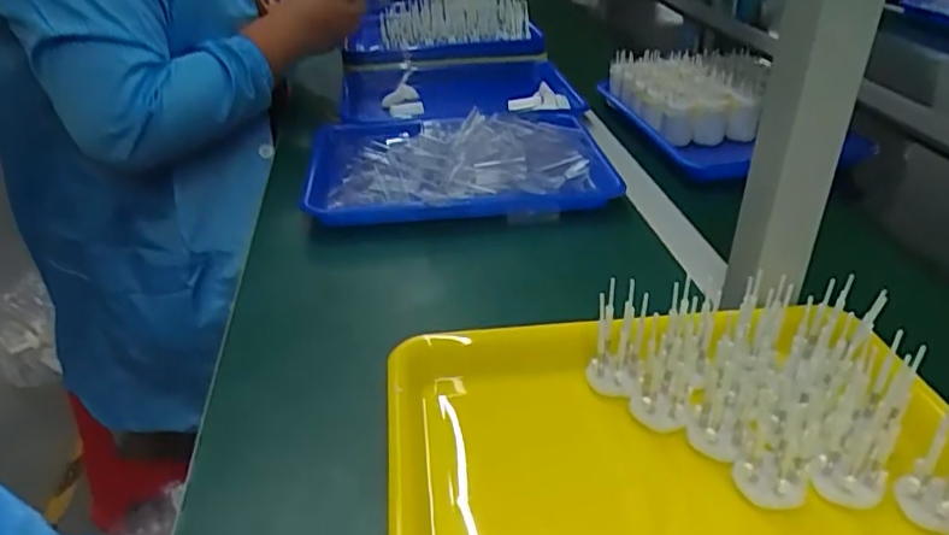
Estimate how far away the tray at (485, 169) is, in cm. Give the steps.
Opposite edges: (301, 199), (625, 185)
True size ≈ 36.8 cm
Size in the image = √((625 − 301)² + (199 − 185)²) = 324 px
Focal length ≈ 680 px
Distance = focal length × true size ÷ size in the image = 680 × 36.8 ÷ 324 = 77.2 cm
